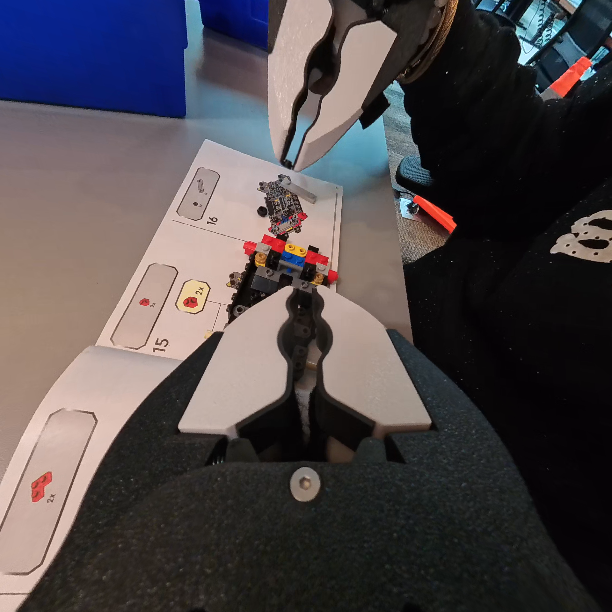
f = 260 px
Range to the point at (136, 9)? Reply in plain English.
The point at (136, 9) sits about 16.2cm away.
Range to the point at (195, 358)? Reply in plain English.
The point at (195, 358) sits about 8.4cm away.
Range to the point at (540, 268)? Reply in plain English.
The point at (540, 268) sits about 18.4cm away.
